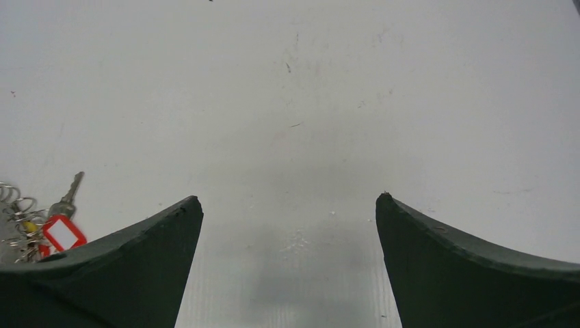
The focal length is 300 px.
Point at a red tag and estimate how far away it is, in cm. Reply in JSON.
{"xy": [63, 234], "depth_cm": 26.6}
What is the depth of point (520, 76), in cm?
28.1
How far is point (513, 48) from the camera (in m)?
0.293
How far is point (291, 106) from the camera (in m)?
0.294
